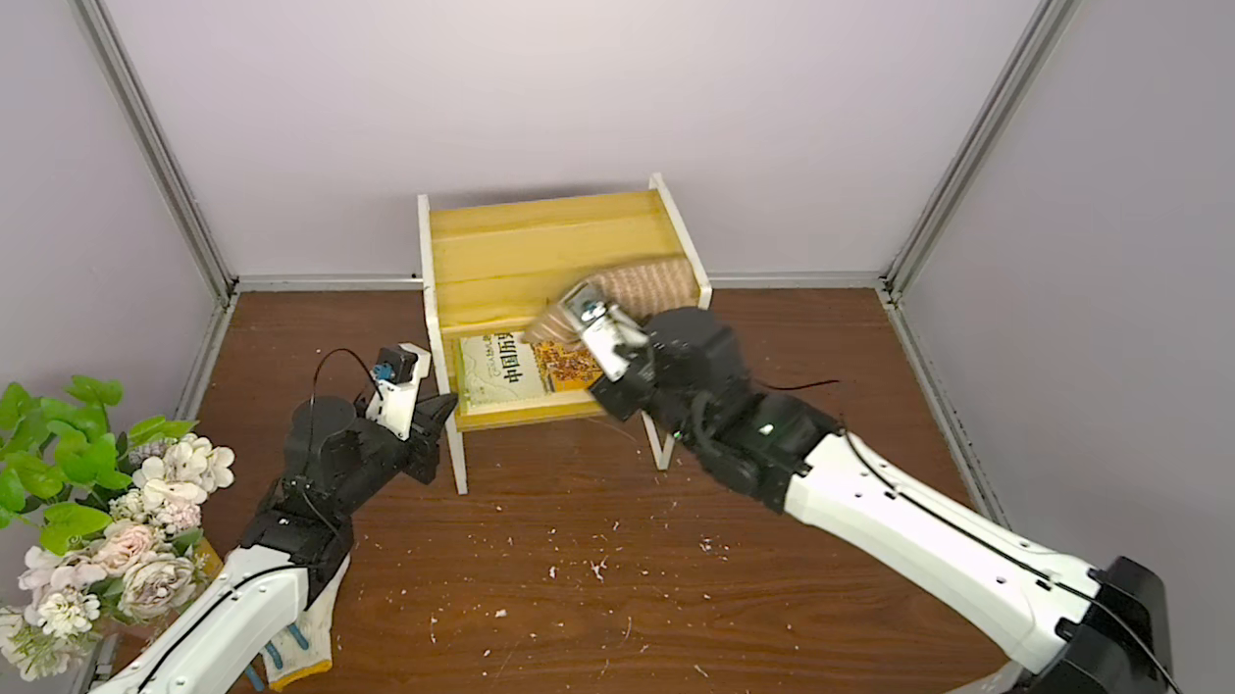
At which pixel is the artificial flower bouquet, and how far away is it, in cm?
(119, 494), 66.2 cm
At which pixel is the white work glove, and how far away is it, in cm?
(305, 648), 84.0 cm
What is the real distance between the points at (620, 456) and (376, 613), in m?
0.391
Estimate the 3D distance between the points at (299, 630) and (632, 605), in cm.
40.6
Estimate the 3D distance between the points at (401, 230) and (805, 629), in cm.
67.6
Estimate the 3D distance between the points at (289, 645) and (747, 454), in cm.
61.2
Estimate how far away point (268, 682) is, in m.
0.822
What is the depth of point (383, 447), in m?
0.708
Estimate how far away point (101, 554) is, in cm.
62.2
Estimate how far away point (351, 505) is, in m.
0.672
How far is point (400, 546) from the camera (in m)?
0.932
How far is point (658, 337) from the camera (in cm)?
56.3
